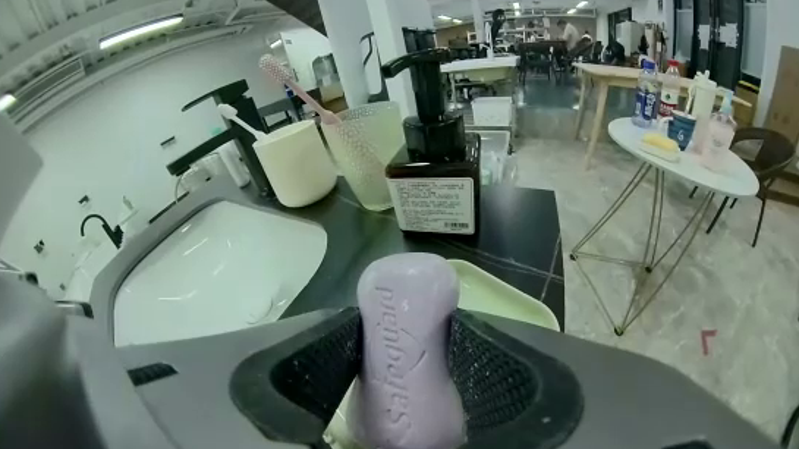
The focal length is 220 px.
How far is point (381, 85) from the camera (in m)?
2.78
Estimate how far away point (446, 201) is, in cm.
15.7
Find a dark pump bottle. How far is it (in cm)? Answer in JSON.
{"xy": [434, 176], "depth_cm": 15.0}
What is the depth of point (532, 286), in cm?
13.1
